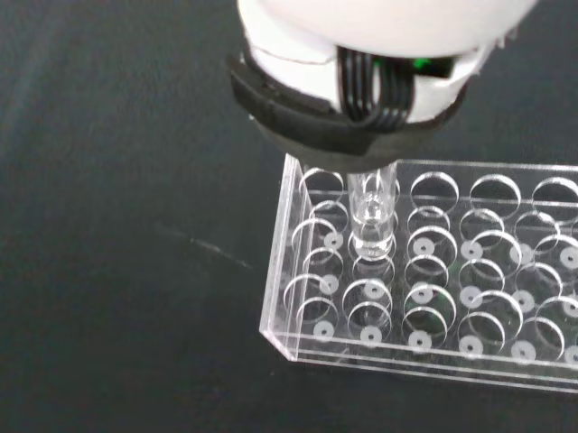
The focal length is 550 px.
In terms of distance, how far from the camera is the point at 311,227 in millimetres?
298

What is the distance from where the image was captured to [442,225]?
294 mm

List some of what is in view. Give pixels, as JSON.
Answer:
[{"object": "test tube", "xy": [371, 215]}]

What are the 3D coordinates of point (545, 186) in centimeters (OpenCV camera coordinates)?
(13.4, -1.6, 29.3)

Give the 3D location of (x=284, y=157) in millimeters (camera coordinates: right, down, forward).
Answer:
(-4, -36, 326)

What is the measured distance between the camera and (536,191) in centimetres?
29.2

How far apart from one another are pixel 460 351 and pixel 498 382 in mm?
22

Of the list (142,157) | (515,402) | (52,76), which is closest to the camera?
(515,402)

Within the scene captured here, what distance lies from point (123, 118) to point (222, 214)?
99 mm

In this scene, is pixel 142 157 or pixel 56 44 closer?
pixel 142 157

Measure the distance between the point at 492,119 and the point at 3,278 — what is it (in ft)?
0.97

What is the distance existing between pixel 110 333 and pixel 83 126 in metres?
0.14

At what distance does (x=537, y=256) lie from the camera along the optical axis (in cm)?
28.0

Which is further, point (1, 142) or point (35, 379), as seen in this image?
point (1, 142)

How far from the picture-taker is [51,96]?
14.64 inches

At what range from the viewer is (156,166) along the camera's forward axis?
338mm

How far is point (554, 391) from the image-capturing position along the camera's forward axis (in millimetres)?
257

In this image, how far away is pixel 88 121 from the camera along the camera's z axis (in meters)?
0.36
